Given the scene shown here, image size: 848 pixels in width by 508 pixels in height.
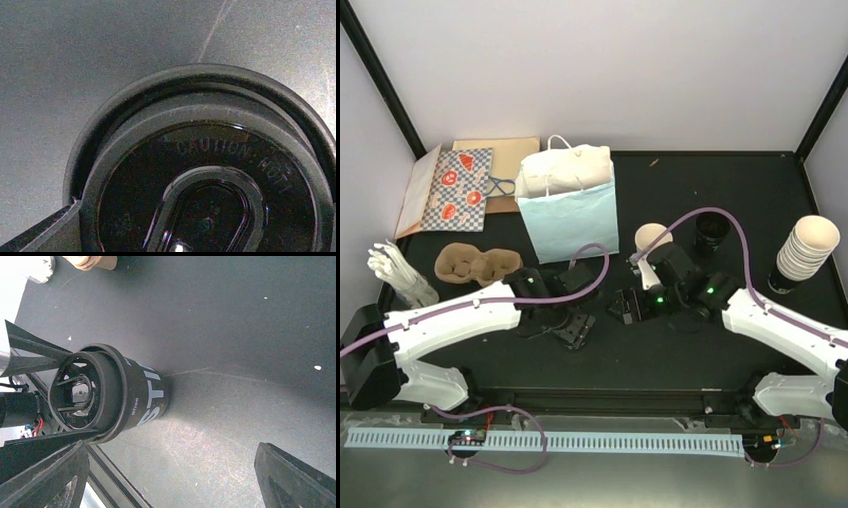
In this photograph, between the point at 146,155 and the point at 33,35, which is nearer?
the point at 146,155

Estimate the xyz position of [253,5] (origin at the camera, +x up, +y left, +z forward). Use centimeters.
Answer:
(6.8, -4.8, 17.5)

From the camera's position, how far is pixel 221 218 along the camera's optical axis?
92 millimetres

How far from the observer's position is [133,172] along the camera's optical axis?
89 mm

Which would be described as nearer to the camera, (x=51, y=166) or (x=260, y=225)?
(x=260, y=225)

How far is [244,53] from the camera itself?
0.181 meters

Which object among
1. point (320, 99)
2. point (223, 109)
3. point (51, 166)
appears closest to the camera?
point (223, 109)

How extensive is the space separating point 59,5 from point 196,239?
0.508ft

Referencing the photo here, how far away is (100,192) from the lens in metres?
0.090

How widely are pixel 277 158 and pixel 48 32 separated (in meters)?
0.159

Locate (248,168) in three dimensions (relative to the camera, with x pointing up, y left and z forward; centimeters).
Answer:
(-1.1, -2.2, 8.6)

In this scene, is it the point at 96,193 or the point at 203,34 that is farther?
the point at 203,34

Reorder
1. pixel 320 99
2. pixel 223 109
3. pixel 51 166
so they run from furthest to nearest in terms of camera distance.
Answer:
1. pixel 51 166
2. pixel 320 99
3. pixel 223 109

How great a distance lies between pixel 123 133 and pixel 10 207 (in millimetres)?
169

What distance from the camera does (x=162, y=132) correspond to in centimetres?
8.5

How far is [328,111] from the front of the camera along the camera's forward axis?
0.182m

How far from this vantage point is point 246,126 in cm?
8.2

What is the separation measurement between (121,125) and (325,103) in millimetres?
138

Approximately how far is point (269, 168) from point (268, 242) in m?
0.022

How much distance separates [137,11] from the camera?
0.184m

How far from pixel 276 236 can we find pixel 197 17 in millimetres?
130

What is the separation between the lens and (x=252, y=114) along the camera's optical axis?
81 millimetres

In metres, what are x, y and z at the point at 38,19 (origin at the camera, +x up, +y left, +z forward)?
(0.061, 0.074, 0.191)
